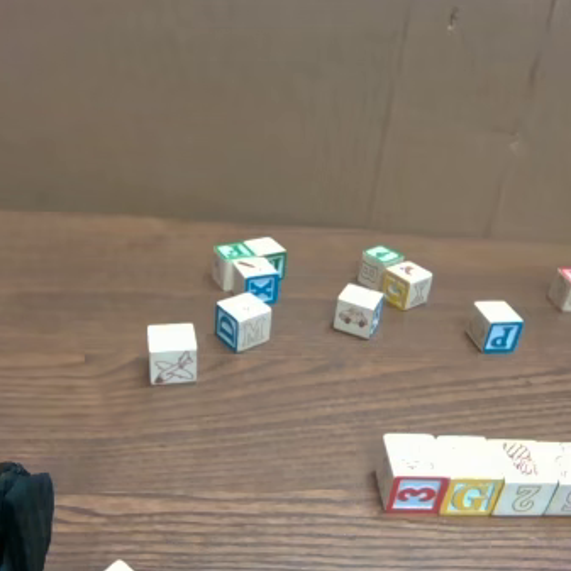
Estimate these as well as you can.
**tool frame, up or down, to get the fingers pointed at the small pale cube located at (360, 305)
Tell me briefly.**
Move the gripper down.

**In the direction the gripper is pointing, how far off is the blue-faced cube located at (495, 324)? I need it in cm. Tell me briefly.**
31.0 centimetres from the fingertips.

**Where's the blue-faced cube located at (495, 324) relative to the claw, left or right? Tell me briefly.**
Pretty sure it's right.

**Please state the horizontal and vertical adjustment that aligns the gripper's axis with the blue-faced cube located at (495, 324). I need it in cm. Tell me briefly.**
The gripper should go 15.1 centimetres right and 13.4 centimetres down.

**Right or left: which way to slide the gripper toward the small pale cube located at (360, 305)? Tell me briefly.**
Easy: right.

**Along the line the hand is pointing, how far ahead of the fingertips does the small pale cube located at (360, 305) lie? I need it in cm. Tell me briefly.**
The small pale cube located at (360, 305): 31.7 centimetres.

